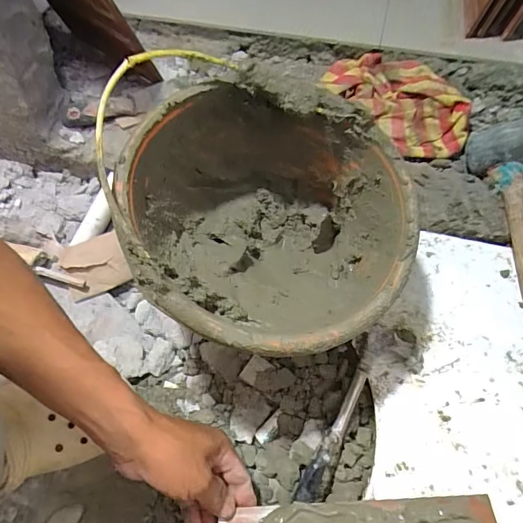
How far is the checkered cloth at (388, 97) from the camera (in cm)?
61.4
